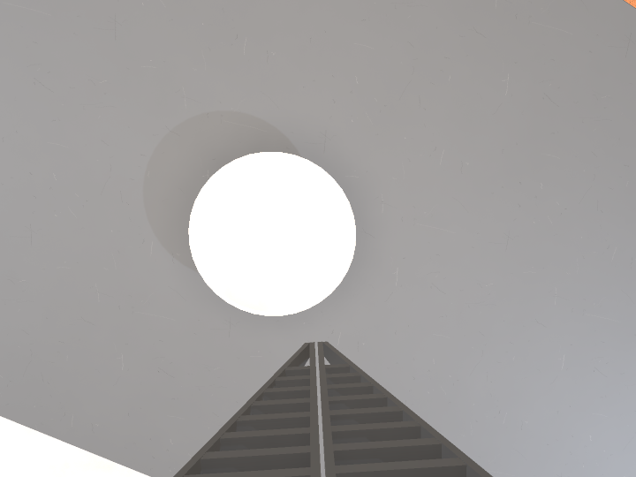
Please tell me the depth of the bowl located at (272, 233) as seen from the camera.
10.8 inches
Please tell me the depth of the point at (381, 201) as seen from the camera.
10.9 inches
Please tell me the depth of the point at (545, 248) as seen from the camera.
11.3 inches
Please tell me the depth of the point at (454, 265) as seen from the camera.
11.3 inches
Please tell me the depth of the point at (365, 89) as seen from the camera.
10.3 inches
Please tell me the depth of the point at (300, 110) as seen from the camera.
10.3 inches
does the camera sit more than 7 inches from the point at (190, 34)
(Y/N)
Y
